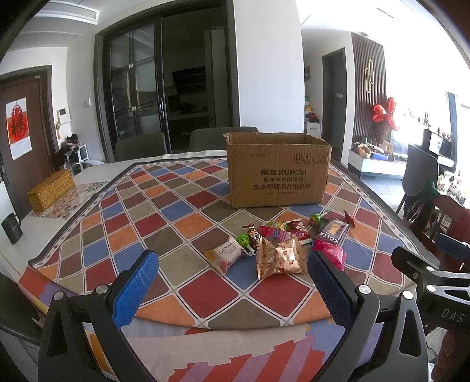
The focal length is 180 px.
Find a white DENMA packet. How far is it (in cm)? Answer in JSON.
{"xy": [226, 254], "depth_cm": 27.0}
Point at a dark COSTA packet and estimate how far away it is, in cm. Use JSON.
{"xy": [331, 231], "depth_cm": 30.2}
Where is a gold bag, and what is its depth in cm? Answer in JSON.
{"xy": [279, 256], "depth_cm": 24.5}
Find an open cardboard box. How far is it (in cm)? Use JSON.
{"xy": [278, 173], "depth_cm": 36.9}
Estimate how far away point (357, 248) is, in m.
0.279
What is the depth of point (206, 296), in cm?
23.1
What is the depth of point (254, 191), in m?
0.392
